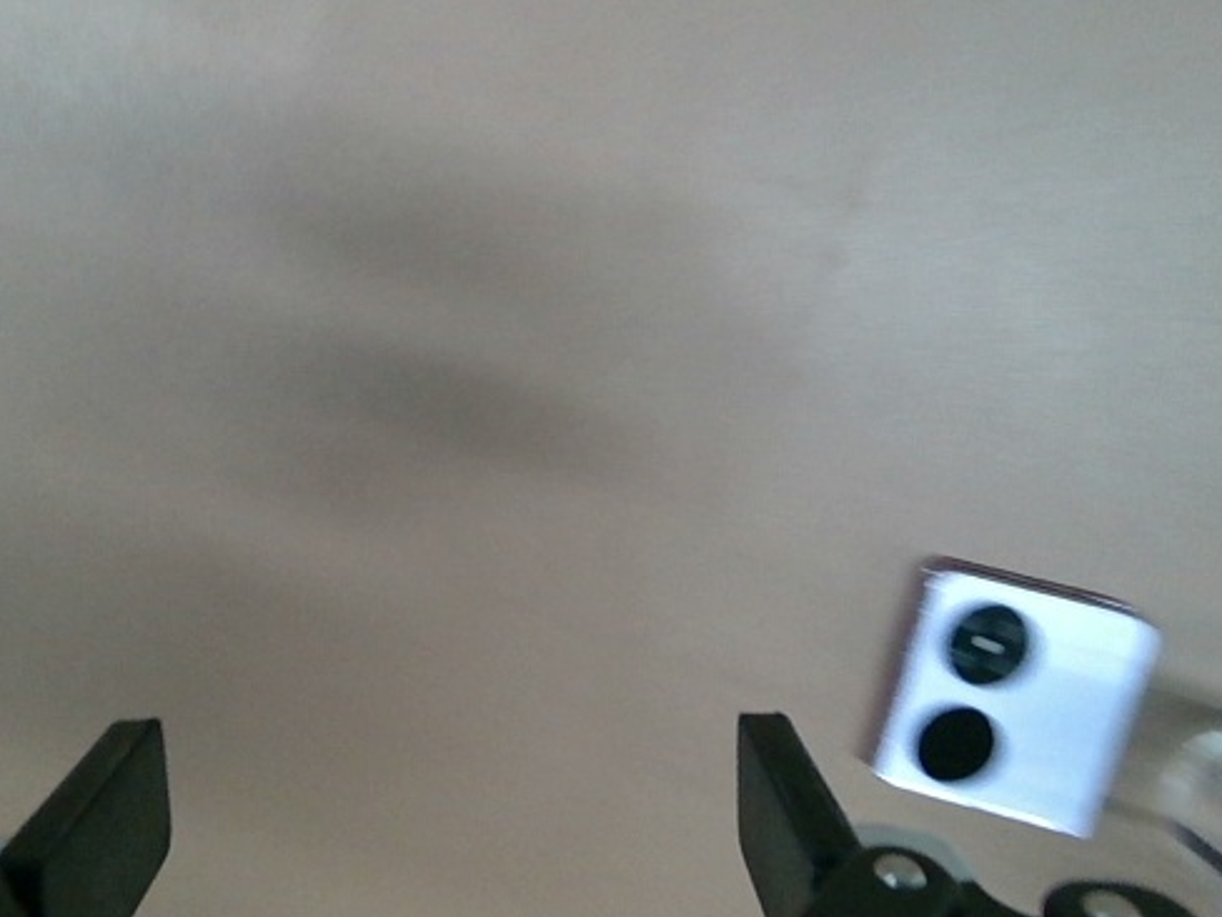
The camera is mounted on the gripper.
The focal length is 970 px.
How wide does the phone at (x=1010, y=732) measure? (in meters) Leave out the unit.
0.083
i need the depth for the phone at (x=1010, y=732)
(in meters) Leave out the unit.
0.352
